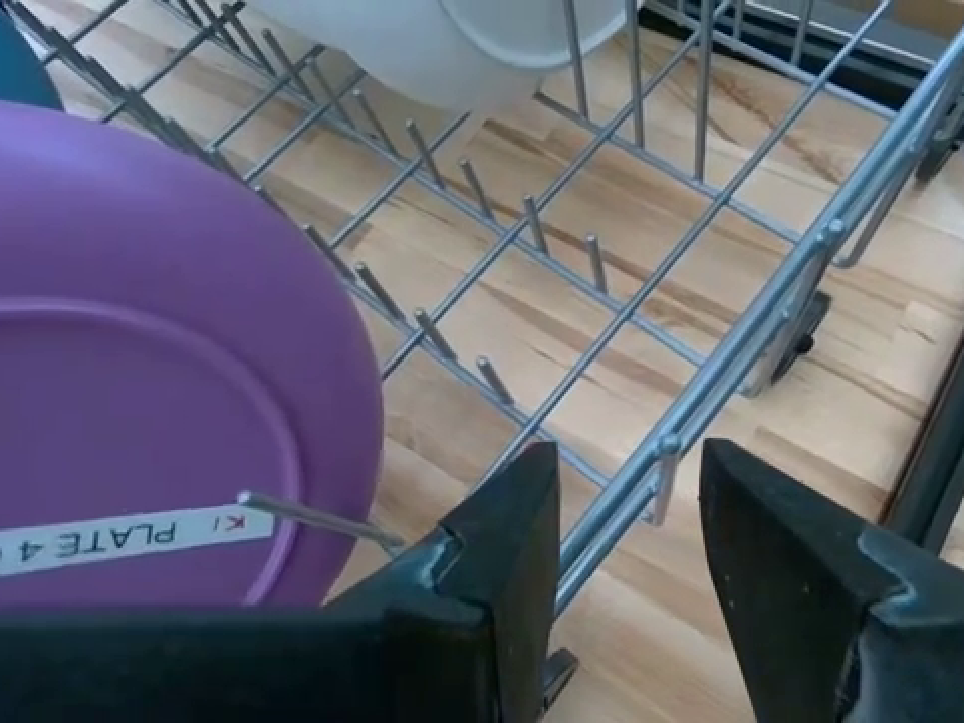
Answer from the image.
### What's the lateral misalignment of the purple plate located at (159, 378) relative to the jaws?
Left 4.4 in

### how much further forward from the gripper tips to the purple plate
1.9 in

